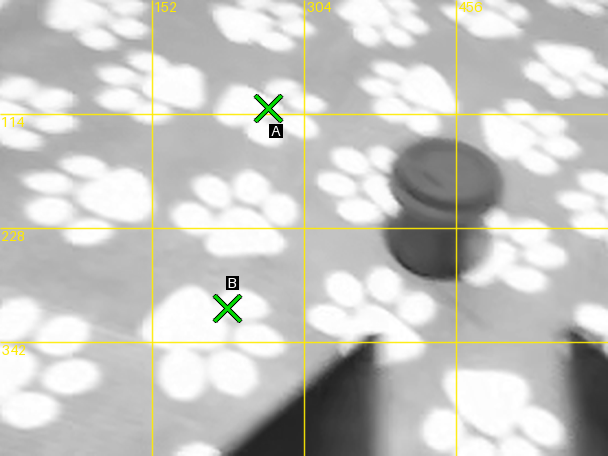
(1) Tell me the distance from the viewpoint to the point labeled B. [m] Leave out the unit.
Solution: 0.258
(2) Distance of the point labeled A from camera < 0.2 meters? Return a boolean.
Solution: false
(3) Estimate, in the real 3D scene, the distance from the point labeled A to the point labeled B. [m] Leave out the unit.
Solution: 0.081
